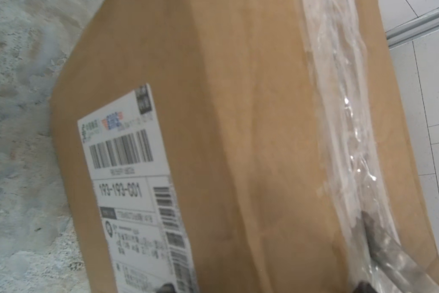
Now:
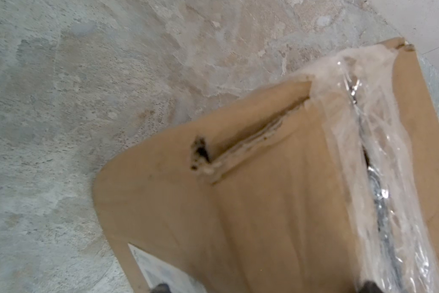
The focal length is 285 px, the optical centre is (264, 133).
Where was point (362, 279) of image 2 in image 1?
moved
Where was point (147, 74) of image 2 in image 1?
out of view
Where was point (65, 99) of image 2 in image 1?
out of view
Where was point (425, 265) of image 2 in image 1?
moved
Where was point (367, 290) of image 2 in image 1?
on the gripper
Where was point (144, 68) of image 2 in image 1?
out of view
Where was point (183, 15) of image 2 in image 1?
out of view
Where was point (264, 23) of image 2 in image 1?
out of view
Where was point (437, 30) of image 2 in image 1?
out of view
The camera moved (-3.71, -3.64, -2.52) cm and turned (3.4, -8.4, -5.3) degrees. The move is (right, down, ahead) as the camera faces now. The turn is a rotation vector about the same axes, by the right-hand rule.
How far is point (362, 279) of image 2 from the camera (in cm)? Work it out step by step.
In image 1: it moved, so can't triangulate
Estimated depth: about 9.0 cm
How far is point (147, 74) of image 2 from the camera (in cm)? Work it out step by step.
In image 1: out of view, so can't triangulate
Estimated depth: about 21.6 cm
